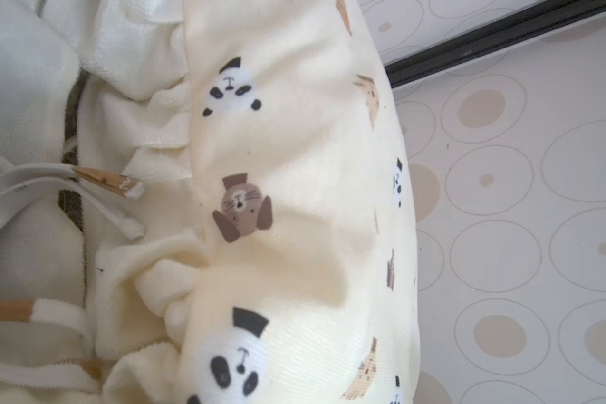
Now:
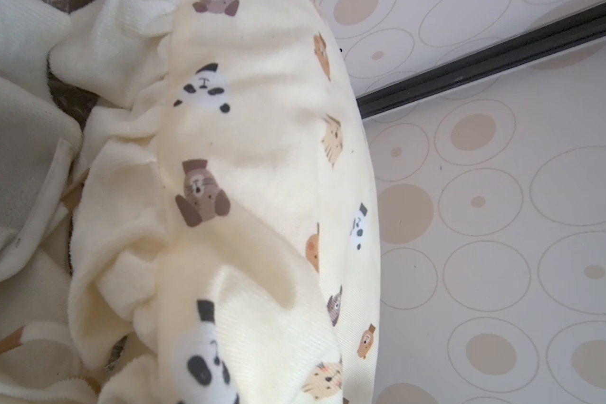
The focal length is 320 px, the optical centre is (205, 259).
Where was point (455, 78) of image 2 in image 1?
[464, 52]
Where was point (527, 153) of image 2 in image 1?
[538, 129]
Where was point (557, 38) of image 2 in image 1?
[571, 8]
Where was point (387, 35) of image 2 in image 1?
[395, 3]
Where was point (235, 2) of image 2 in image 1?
out of view
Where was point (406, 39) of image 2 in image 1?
[415, 9]
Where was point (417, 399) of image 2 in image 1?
[422, 384]
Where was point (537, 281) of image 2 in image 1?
[548, 260]
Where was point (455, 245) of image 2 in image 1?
[463, 226]
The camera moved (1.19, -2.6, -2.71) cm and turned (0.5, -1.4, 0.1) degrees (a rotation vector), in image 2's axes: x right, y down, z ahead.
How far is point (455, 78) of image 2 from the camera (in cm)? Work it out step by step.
Match in image 1: (464, 52)
Lens distortion: small, but non-square pixels can throw off triangulation
Depth ~ 54.7 cm
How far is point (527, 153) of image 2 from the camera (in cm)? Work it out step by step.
Match in image 1: (538, 129)
Lens distortion: small, but non-square pixels can throw off triangulation
Depth ~ 49.4 cm
